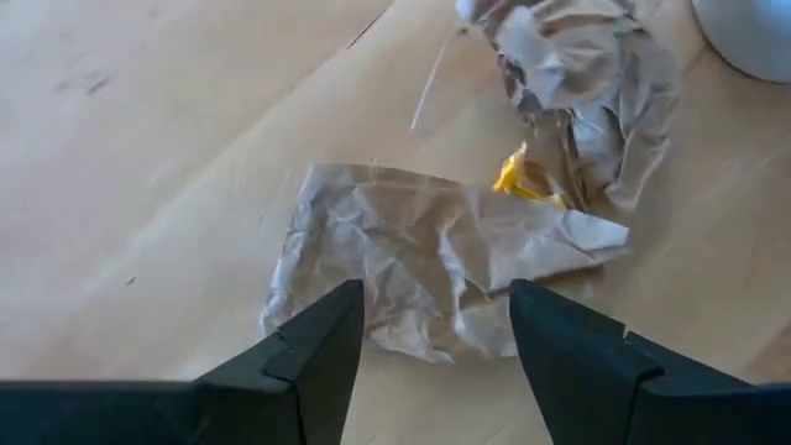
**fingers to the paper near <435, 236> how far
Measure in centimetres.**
1.8

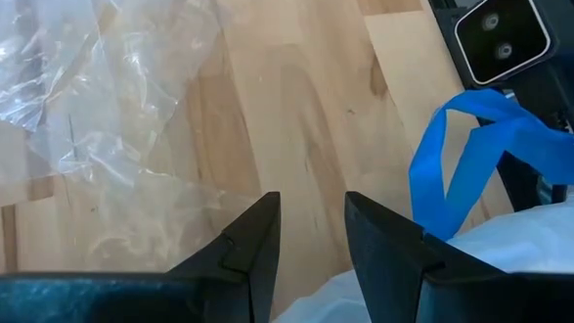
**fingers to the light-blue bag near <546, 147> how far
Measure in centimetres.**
12.8

